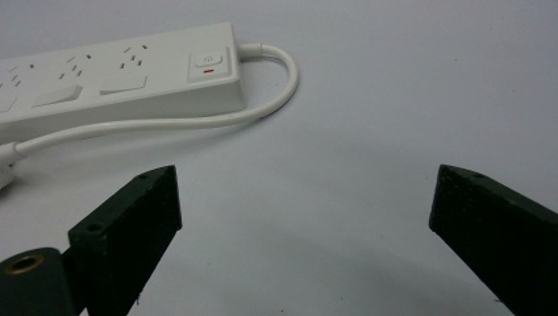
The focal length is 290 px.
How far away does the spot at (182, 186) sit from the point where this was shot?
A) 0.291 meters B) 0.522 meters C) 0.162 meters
C
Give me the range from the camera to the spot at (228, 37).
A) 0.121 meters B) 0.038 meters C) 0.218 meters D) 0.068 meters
C
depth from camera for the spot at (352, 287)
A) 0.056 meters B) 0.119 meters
B
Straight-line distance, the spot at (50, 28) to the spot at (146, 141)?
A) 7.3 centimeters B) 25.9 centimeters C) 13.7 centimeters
B
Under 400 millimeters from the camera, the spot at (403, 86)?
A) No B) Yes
B
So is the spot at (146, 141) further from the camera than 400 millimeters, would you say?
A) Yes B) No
B
